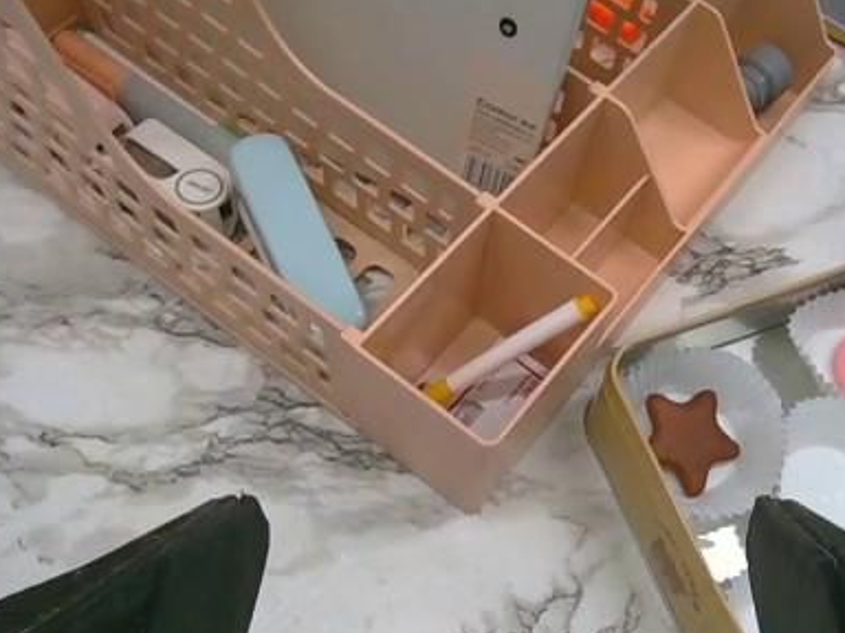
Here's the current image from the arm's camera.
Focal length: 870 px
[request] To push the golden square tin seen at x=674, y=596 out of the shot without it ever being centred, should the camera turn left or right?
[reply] left
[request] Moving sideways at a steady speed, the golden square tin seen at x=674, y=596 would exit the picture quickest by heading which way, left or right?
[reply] right
